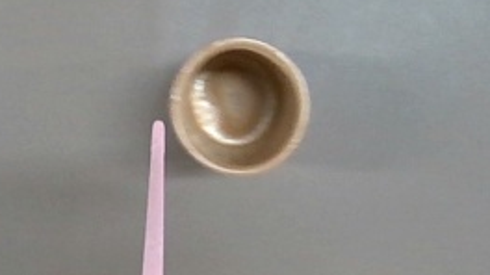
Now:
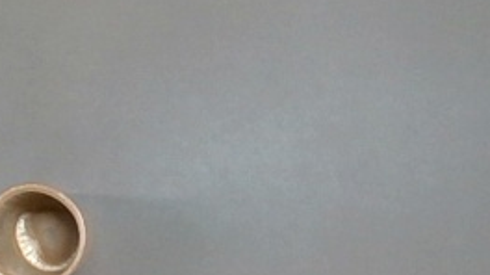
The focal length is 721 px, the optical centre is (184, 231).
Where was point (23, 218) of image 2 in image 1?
[202, 78]
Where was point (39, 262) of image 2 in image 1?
[219, 134]
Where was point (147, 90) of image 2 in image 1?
out of view
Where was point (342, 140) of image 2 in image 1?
out of view
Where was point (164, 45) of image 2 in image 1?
out of view
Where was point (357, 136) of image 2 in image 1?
out of view
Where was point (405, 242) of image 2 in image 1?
out of view
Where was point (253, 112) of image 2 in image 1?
out of view
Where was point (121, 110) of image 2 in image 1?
out of view
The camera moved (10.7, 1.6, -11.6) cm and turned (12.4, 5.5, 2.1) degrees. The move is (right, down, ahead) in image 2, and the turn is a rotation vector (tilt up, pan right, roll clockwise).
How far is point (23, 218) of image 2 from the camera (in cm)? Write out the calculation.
In image 1: (202, 78)
Lens distortion: small
Corrected for the turn = (202, 78) rotated by (-12.4, -5.5, -2.1) degrees = (130, 237)
Parallax in x = 130 − 23 = 107 px
Pixels from centre = 130 − 184 = -54 px
Depth = (focal length × move right − pixels from centre × move ahead) ÷ parallax = (721 × 10.7 − (-54) × (-11.6)) ÷ 107 = (7714.7 − 626.4) ÷ 107 = 7088.3 ÷ 107 = 66.2 cm
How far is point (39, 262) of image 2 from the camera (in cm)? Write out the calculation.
In image 1: (219, 134)
Lens distortion: small
Corrected for the turn = (219, 134) rotated by (-12.4, -5.5, -2.1) degrees = (149, 291)
Parallax in x = 149 − 39 = 110 px
Pixels from centre = 149 − 184 = -35 px
Depth = (focal length × move right − pixels from centre × move ahead) ÷ parallax = (721 × 10.7 − (-35) × (-11.6)) ÷ 110 = (7714.7 − 406) ÷ 110 = 7308.7 ÷ 110 = 66.4 cm
